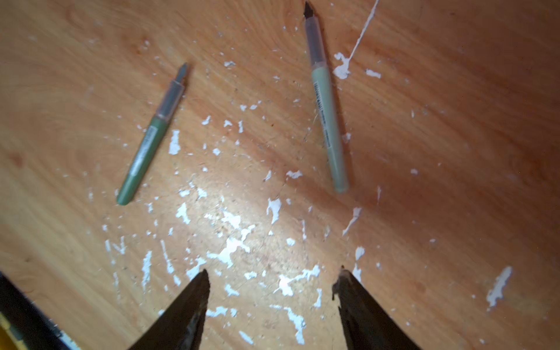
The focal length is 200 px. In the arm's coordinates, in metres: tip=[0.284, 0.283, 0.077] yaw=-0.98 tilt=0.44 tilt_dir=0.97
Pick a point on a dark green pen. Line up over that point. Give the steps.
Dark green pen: pixel (156, 129)
Where the gripper would land: (288, 236)
Gap right in the image ≈ -0.104 m
Gap up in the image ≈ 0.078 m
Image right, in the arm's axes = (cos(yaw), sin(yaw)) = (cos(-0.98), sin(-0.98)) = (0.557, -0.830)
Image up, in the arm's axes = (-sin(yaw), cos(yaw)) = (0.830, 0.557)
Move = gap right × image right + gap up × image up = -0.104 × (0.557, -0.830) + 0.078 × (0.830, 0.557) = (0.007, 0.130) m
Target = tip + move = (0.284, 0.283) + (0.007, 0.130) = (0.291, 0.413) m
Distance to move = √(0.007² + 0.130²) = 0.130 m
Lined up before moving (within 0.02 m)? 0.130 ≥ 0.02, so no
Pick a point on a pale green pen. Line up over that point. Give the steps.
Pale green pen: pixel (319, 68)
Where the gripper would land: (288, 236)
Gap right in the image ≈ 0.021 m
Gap up in the image ≈ 0.111 m
Image right, in the arm's axes = (cos(yaw), sin(yaw)) = (cos(-0.98), sin(-0.98)) = (0.557, -0.830)
Image up, in the arm's axes = (-sin(yaw), cos(yaw)) = (0.830, 0.557)
Move = gap right × image right + gap up × image up = 0.021 × (0.557, -0.830) + 0.111 × (0.830, 0.557) = (0.104, 0.044) m
Target = tip + move = (0.284, 0.283) + (0.104, 0.044) = (0.388, 0.327) m
Distance to move = √(0.104² + 0.044²) = 0.113 m
Lined up before moving (within 0.02 m)? 0.113 ≥ 0.02, so no
